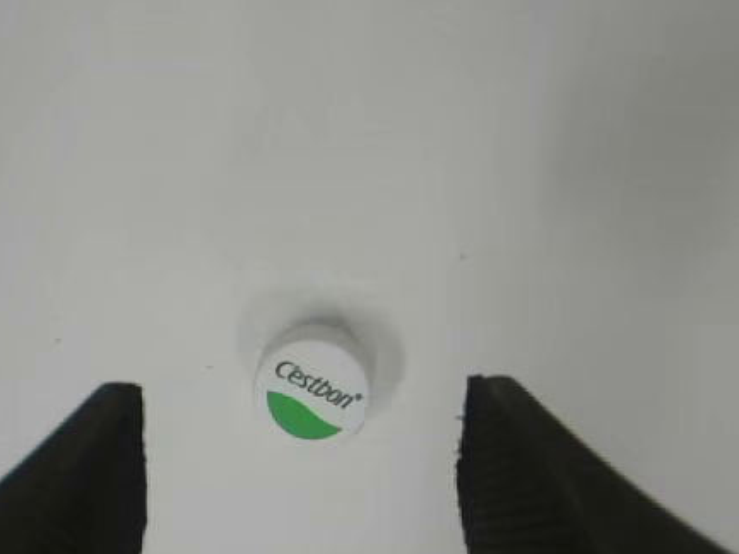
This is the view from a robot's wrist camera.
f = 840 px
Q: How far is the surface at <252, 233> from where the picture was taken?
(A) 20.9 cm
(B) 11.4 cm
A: A
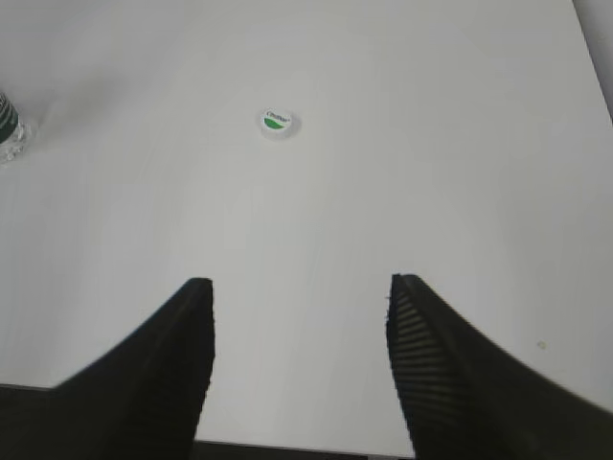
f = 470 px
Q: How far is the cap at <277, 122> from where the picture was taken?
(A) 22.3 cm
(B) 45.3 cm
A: B
